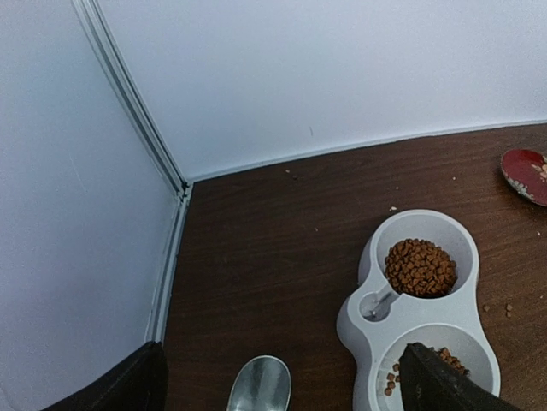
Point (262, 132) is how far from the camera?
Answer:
55.5 centimetres
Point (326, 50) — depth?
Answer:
44.3 centimetres
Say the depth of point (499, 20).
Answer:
36.6 centimetres
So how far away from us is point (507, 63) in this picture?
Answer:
42.9 centimetres
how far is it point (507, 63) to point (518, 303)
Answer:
50.0 centimetres
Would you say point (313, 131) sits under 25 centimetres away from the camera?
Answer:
Nope
